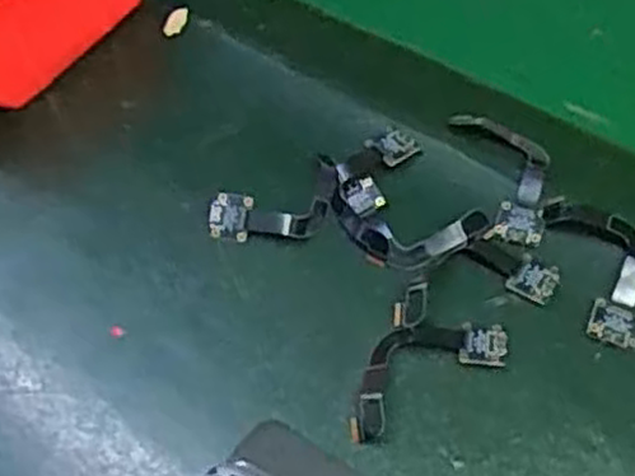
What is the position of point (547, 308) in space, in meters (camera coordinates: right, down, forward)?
(0.097, 0.030, 0.368)

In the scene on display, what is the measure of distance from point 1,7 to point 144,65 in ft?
0.254

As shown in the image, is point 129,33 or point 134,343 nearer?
point 134,343

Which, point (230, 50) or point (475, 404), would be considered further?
point (230, 50)

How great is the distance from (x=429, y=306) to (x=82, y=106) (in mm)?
220

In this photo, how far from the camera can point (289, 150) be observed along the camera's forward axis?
428mm

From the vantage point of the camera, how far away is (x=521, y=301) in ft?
1.219

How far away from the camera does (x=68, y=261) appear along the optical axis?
415mm

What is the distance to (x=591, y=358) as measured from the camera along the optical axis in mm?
353

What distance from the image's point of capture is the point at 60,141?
1.502 feet

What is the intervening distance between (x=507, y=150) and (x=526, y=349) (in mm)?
99

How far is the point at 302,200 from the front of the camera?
40.8 cm

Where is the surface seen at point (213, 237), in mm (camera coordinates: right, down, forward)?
(-48, 0, 408)

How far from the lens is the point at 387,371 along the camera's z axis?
0.362m

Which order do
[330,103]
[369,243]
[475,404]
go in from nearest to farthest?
[475,404]
[369,243]
[330,103]

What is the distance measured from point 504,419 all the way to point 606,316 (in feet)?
0.204

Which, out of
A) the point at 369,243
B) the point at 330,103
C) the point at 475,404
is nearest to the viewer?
the point at 475,404

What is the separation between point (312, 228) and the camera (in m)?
0.402

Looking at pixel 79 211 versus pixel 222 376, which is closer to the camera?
pixel 222 376

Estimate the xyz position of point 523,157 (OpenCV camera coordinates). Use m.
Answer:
(0.095, -0.037, 0.404)

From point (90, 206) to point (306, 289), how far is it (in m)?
0.118

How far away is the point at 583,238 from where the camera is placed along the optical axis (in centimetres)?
37.8

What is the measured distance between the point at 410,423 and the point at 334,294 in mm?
67
